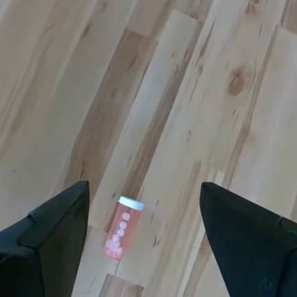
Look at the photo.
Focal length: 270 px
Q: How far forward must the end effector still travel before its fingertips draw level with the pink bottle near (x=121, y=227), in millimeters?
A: 154 millimeters
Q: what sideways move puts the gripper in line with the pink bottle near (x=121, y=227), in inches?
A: 0.6 inches left
